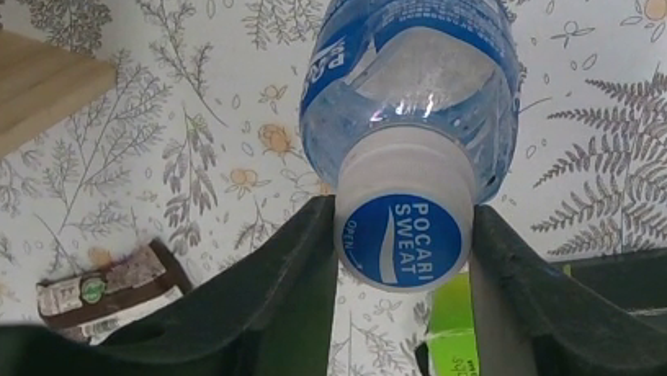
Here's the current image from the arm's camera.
I'm curious how wide the blue-topped white cap is.
a: 1.6 cm b: 2.9 cm

b

The blue label located at [401, 237] less wide than 4 cm?
a: Yes b: No

a

Which is closer to where the photo was taken from, the blue-topped white cap or the bottle?
a: the blue-topped white cap b: the bottle

a

The blue label located at [401, 237] is how far from the camera?
a: 13.4 cm b: 6.2 cm

a

